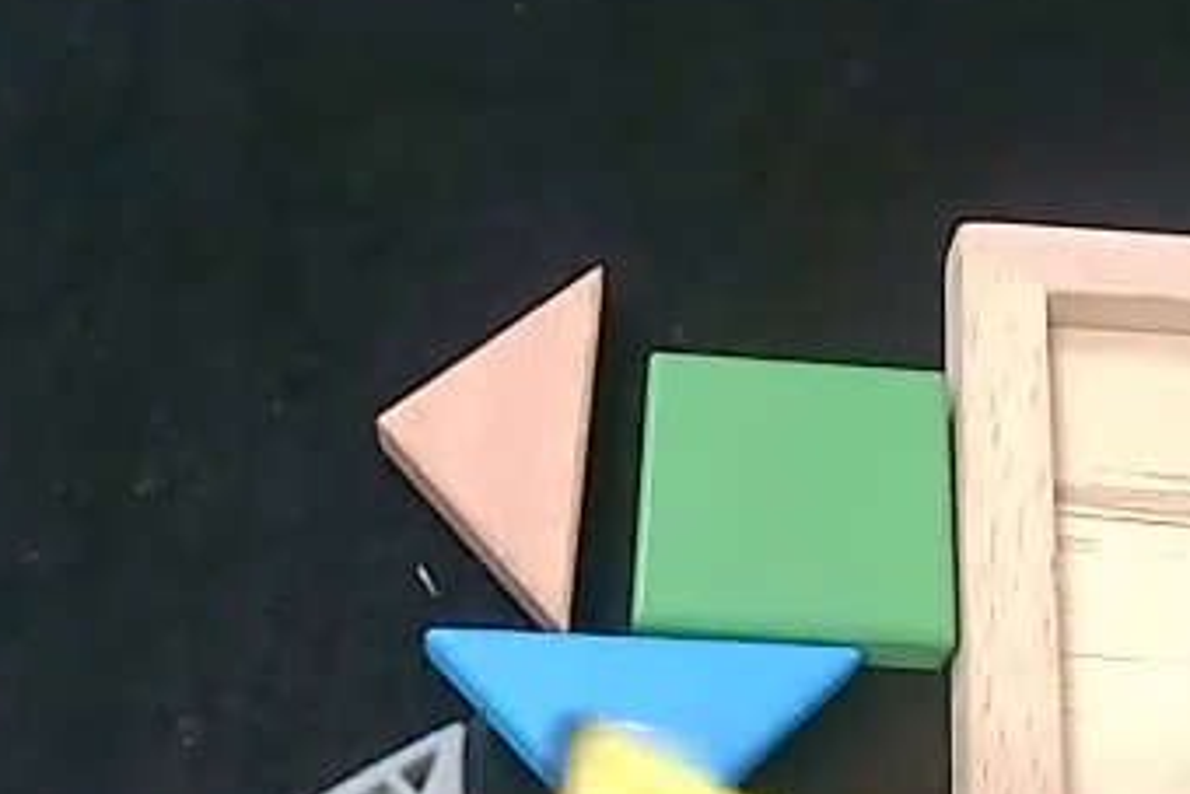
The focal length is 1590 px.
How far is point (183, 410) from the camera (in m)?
0.190
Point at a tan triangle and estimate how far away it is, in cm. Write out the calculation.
Pixel: (516, 438)
Endpoints: (378, 426), (587, 447)
Size in the image = √((587 − 378)² + (447 − 426)²) = 210 px
Real size ≈ 2.5 cm
Depth = focal length × real size / size in the image = 1590 × 2.5 / 210 = 18.9 cm
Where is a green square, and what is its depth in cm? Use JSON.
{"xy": [789, 512], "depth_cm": 18.0}
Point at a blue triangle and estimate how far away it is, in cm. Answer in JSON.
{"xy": [649, 694], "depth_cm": 16.9}
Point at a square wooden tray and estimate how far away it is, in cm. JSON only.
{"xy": [1002, 652], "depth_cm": 17.5}
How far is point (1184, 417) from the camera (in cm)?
19.0
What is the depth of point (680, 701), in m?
0.169
